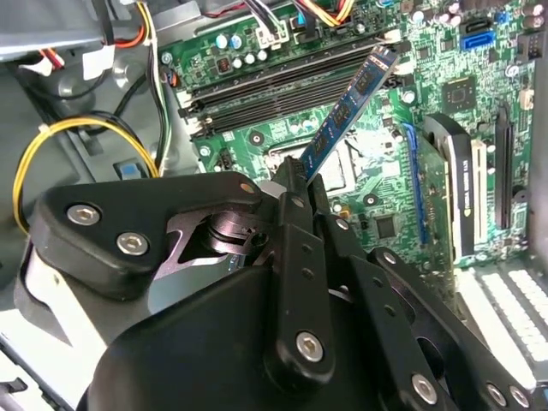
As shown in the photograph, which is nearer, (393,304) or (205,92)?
(393,304)

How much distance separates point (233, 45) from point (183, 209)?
16.9 cm

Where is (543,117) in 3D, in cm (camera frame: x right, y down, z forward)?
(18.6, -5.9, 23.1)

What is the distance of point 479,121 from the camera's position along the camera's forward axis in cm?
24.1

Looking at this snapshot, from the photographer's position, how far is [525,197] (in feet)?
0.860

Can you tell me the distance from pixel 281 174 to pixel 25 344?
16.8 cm

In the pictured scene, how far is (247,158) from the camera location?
273mm

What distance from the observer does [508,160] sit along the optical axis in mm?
244

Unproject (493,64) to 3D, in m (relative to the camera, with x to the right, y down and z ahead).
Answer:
(0.146, -0.092, 0.222)

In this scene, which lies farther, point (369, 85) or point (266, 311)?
point (369, 85)

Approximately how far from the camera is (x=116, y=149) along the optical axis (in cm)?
29.0

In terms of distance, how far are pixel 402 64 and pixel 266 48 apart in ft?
0.290

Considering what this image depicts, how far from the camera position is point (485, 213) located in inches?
10.34

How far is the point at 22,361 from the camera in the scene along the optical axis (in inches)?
7.43

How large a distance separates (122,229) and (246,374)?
0.041 meters

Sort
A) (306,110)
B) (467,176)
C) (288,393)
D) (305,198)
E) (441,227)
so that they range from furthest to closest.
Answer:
(306,110)
(441,227)
(467,176)
(305,198)
(288,393)

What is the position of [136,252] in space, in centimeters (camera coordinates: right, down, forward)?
(-2.9, 1.1, 7.2)

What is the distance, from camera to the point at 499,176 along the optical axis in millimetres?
251

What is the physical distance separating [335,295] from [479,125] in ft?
0.690

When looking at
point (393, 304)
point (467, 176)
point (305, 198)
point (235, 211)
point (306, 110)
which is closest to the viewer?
point (393, 304)

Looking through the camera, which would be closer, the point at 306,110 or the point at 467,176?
the point at 467,176

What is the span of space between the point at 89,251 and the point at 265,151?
0.209 metres

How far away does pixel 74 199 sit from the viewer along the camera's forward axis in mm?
76
